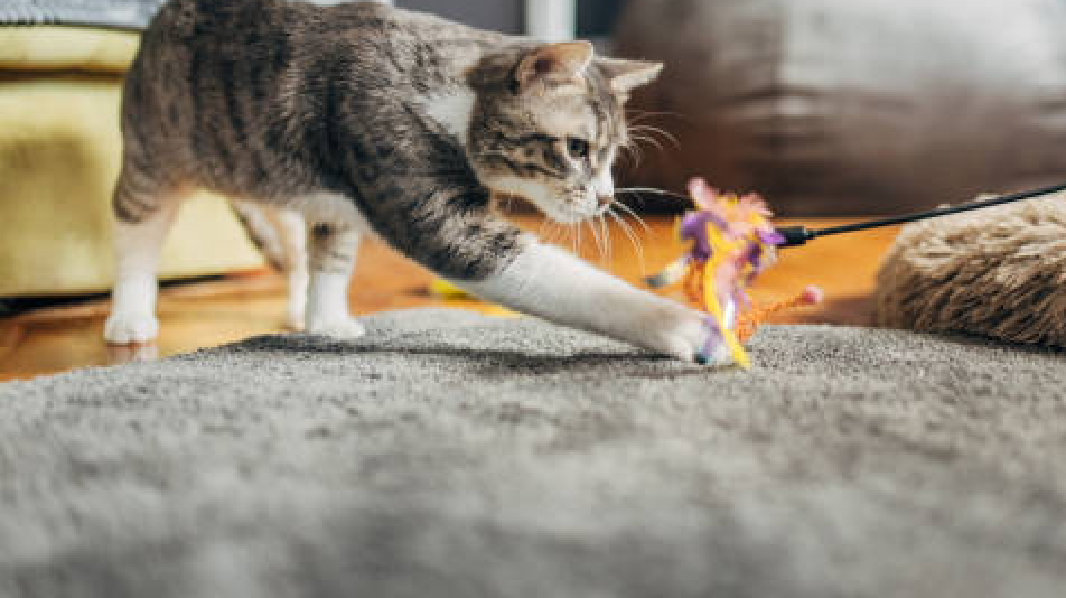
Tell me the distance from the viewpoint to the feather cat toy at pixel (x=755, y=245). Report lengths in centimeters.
89.5

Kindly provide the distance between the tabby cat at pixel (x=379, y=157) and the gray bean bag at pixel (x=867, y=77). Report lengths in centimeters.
113.6

